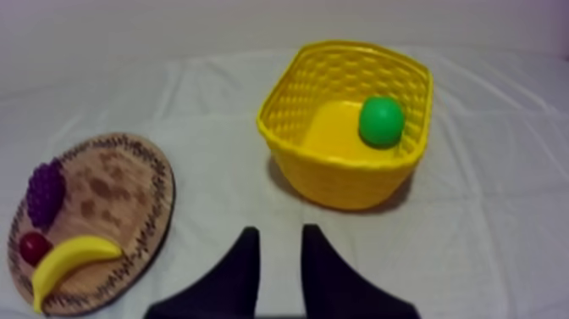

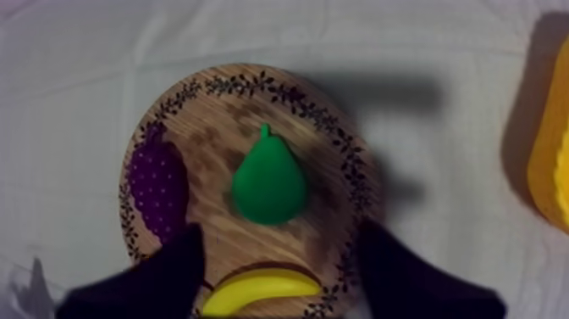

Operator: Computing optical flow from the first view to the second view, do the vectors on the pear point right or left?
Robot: left
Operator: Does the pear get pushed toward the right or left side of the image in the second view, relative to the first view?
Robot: left
